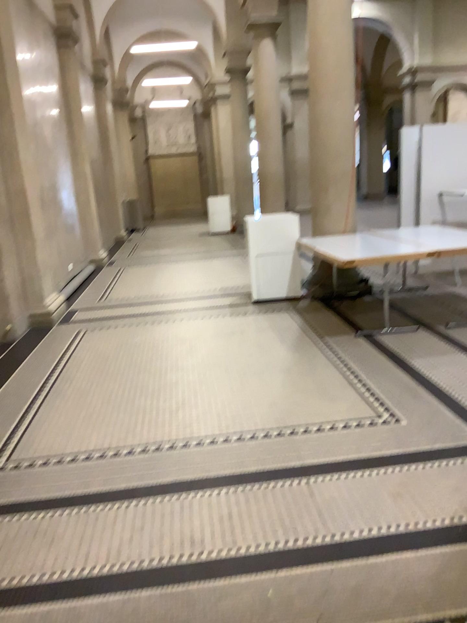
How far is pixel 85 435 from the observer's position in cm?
331

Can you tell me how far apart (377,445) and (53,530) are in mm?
1745

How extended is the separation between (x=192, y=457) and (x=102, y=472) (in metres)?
0.50

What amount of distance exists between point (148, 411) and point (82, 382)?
2.98 feet

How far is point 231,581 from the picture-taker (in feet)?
6.59

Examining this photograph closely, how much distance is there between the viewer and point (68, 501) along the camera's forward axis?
8.59 feet

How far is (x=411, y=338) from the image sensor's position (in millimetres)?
4730

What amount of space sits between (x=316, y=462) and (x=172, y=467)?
0.79 meters

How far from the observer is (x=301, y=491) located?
256cm

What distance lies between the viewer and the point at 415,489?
8.27ft

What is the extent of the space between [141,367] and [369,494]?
2.49 m

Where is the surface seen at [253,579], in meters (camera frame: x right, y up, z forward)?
(0.08, -1.07, 2.01)

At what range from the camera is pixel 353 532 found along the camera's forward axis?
223 centimetres

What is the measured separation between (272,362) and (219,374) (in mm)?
503

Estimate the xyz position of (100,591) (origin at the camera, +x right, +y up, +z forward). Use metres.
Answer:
(-0.51, -1.11, 2.00)

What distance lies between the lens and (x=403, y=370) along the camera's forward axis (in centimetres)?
402

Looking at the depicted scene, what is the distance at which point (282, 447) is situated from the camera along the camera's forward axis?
2986 mm

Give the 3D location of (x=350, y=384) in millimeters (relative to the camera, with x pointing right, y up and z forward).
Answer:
(871, -590, 3830)
